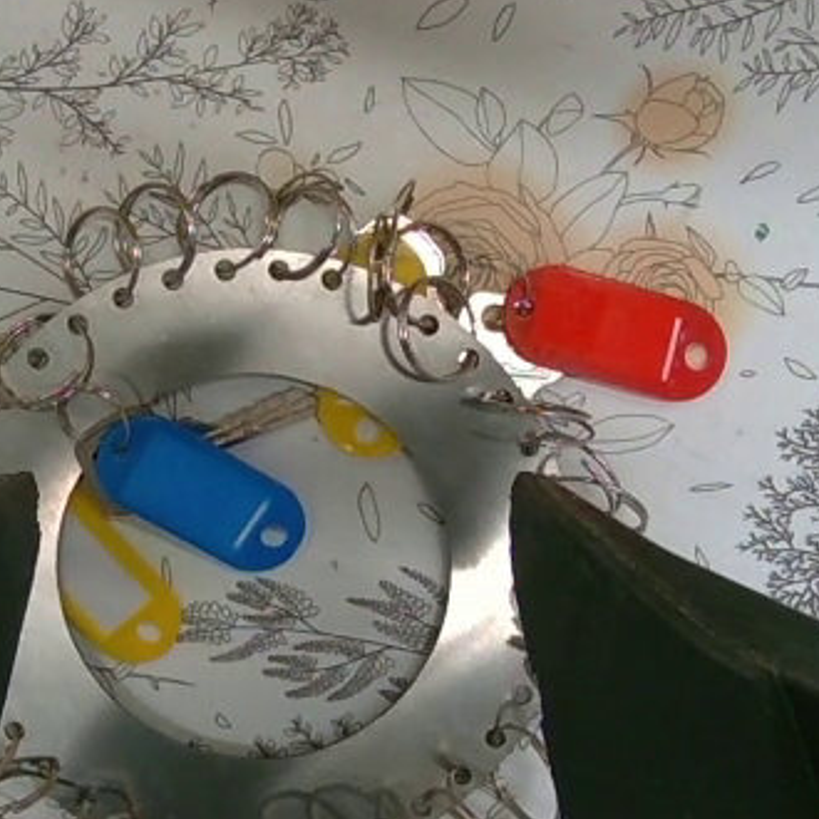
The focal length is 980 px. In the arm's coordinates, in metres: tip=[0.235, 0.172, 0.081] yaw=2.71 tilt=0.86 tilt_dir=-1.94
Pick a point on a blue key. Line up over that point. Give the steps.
Blue key: at (160, 467)
Going straight down, the gripper lands at: (296, 456)
Offset right in the picture ≈ -0.028 m
Offset up in the picture ≈ -0.001 m
Picture right, in the arm's axes = (cos(yaw), sin(yaw)) = (cos(2.71), sin(2.71)) = (-0.908, 0.418)
Picture up, in the arm's axes = (-sin(yaw), cos(yaw)) = (-0.418, -0.908)
Move = offset right * picture right + offset up * picture up = -0.028 * (-0.908, 0.418) + (-0.001) * (-0.418, -0.908) = (0.026, -0.011) m
New position = tip + move = (0.235, 0.172) + (0.026, -0.011) = (0.261, 0.161) m
Distance to move = sqrt(0.026^2 + (-0.011)^2) = 0.028 m
Lined up to begin with (within 0.02 m)? 0.028 >= 0.02, so no
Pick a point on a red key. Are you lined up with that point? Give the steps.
Red key: at (589, 326)
Going straight down, the gripper lands at: (296, 456)
Offset right in the picture ≈ 0.060 m
Offset up in the picture ≈ 0.029 m
Picture right, in the arm's axes = (cos(yaw), sin(yaw)) = (cos(2.71), sin(2.71)) = (-0.908, 0.418)
Picture up, in the arm's axes = (-sin(yaw), cos(yaw)) = (-0.418, -0.908)
Move = offset right * picture right + offset up * picture up = 0.060 * (-0.908, 0.418) + 0.029 * (-0.418, -0.908) = (-0.067, -0.001) m
New position = tip + move = (0.235, 0.172) + (-0.067, -0.001) = (0.168, 0.171) m
Distance to move = sqrt((-0.067)^2 + (-0.001)^2) = 0.067 m
Lined up (within 0.02 m)? 0.067 >= 0.02, so no
